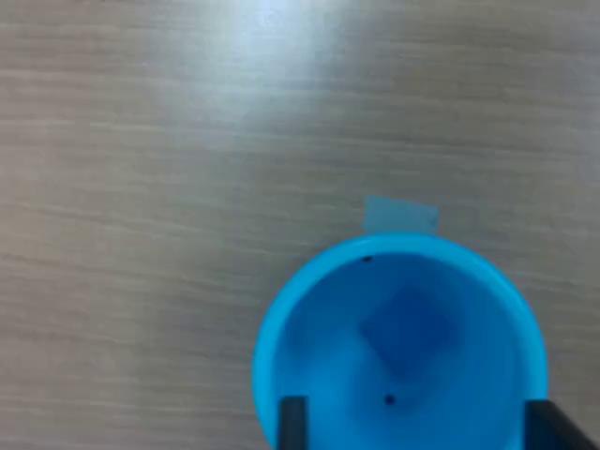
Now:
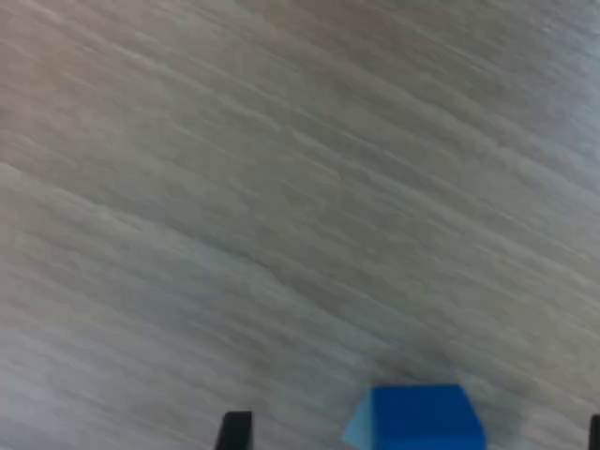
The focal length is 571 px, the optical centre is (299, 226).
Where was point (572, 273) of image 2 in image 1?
out of view
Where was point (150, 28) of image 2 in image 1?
out of view
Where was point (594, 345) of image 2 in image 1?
out of view
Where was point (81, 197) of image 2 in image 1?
out of view
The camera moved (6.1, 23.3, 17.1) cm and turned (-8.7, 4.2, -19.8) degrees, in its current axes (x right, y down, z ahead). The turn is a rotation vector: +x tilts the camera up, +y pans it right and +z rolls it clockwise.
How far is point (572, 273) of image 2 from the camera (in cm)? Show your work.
Same point in image 1: out of view, so can't triangulate
Estimated depth ≈ 15.7 cm
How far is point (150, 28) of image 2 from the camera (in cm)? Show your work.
Same point in image 1: out of view, so can't triangulate
Estimated depth ≈ 14.5 cm
